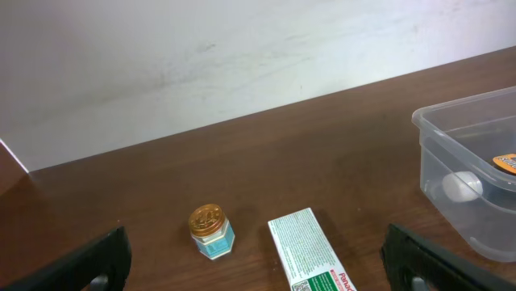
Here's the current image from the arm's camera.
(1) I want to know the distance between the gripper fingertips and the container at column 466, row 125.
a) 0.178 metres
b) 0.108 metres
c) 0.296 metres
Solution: c
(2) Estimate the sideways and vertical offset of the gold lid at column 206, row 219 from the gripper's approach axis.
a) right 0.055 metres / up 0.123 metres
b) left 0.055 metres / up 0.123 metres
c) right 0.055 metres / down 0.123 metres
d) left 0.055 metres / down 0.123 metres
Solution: d
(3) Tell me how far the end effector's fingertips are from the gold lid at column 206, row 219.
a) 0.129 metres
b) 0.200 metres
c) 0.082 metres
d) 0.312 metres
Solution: b
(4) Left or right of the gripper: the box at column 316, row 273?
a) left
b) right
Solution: b
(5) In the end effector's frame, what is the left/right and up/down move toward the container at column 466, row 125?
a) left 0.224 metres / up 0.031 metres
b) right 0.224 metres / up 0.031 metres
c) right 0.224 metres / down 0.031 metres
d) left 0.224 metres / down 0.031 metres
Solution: c
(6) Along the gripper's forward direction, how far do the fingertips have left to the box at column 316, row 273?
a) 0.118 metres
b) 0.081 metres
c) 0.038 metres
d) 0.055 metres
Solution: b
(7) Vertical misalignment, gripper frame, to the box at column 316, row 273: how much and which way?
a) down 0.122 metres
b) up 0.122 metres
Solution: a
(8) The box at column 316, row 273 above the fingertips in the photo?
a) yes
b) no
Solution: b
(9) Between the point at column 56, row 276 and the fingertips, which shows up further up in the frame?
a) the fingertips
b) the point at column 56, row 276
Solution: a
